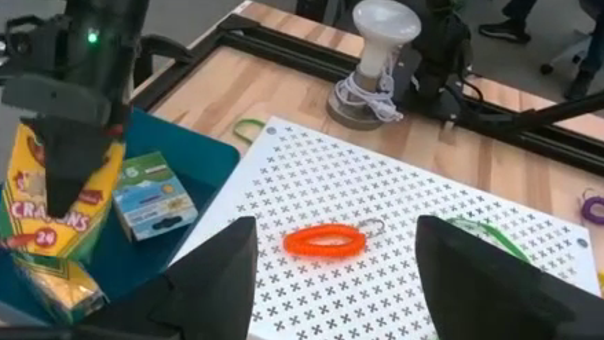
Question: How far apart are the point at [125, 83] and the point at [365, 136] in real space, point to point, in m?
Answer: 0.415

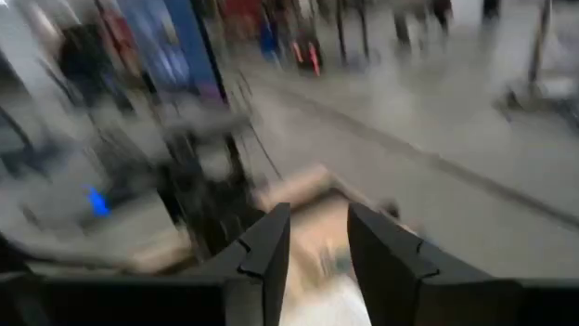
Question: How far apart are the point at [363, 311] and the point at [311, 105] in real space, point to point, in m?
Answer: 3.579

